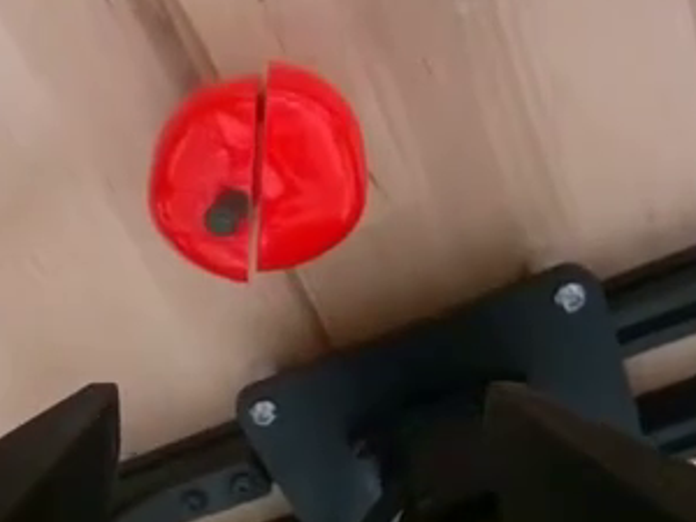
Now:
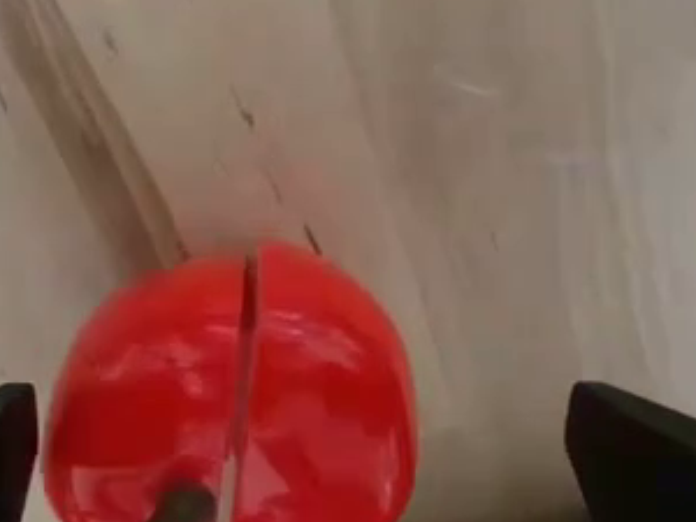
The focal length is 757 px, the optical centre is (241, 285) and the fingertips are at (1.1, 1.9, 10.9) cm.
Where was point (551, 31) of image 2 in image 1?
out of view
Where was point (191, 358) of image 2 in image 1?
[229, 121]
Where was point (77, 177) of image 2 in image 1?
[152, 42]
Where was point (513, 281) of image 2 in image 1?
[442, 97]
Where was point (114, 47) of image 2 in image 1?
out of view
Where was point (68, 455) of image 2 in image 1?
[160, 192]
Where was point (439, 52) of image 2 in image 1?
out of view
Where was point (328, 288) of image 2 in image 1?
[309, 82]
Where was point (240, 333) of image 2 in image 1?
[257, 106]
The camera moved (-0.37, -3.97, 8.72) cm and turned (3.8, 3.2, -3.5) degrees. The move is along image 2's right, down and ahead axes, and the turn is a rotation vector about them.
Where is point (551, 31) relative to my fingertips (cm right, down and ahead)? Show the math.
Match in image 1: out of view, so can't triangulate
Depth by eye ~ 13.6 cm
Right of the camera = (x - centre x) * depth / focal length = (551 - 241) * 13.6 / 757 = 5.6 cm
Down from the camera = (y - centre y) * depth / focal length = (31 - 285) * 13.6 / 757 = -4.6 cm
Offset = (right, down, depth) - fingertips = (5.6, -4.6, 13.6) - (1.1, 1.9, 10.9) = (4.5, -6.5, 2.7) cm
Between the fingers? no
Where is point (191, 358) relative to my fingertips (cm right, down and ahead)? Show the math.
Match in image 1: (229, 121)
Lens distortion: small
With the camera's turn undone = (229, 121) rotated by (-3.8, -3.2, 3.5) degrees = (195, 171)
Parallax in y = 171 - 358 = -187 px
Pixels from centre = 171 - 285 = -114 px
Depth = (focal length * move down - pixels from centre * move ahead) / parallax = (757 * (-3.97) - (-114) * 8.72) / (-187) = (-3005.29 - (-994.08)) / (-187) = -2011.21 / (-187) = 10.8 cm
Right of the camera = (x - centre x) * depth / focal length = (191 - 241) * 10.8 / 757 = -0.7 cm
Down from the camera = (y - centre y) * depth / focal length = (358 - 285) * 10.8 / 757 = 1.0 cm
Offset = (right, down, depth) - fingertips = (-0.7, 1.0, 10.8) - (1.1, 1.9, 10.9) = (-1.8, -0.9, -0.1) cm
Between the fingers? yes
